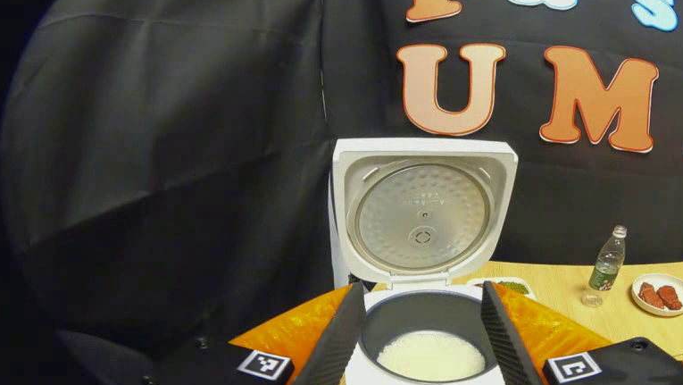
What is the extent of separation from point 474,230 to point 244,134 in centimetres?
61.6

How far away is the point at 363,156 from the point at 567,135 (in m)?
0.620

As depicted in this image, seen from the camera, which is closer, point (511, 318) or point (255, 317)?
point (511, 318)

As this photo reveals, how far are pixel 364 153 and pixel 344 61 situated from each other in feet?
2.431

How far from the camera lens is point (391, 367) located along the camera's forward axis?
0.359 meters

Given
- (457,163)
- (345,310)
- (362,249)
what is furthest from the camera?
(362,249)

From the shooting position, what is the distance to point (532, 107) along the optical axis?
0.602 metres

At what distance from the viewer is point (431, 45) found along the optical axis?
721mm

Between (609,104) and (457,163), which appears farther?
(609,104)

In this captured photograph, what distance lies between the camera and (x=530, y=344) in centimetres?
7.2

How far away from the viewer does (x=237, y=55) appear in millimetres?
634

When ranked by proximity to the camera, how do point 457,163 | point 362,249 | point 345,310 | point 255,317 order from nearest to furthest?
point 345,310, point 457,163, point 362,249, point 255,317

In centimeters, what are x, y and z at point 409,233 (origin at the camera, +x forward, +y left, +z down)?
(38.6, -9.2, 6.6)

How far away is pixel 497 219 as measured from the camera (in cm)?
35.7

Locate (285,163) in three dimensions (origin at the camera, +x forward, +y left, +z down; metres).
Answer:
(0.873, 0.177, -0.096)

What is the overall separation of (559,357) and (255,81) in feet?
2.710

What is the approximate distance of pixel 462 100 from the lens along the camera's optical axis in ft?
2.370

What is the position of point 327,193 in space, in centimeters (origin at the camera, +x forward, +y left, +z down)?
(107.6, 5.5, 0.4)

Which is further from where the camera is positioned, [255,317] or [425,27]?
[255,317]

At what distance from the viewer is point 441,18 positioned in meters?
0.674

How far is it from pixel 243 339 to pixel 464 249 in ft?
1.248

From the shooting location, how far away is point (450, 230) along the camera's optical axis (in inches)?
14.95

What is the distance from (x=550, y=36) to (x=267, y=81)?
813 mm
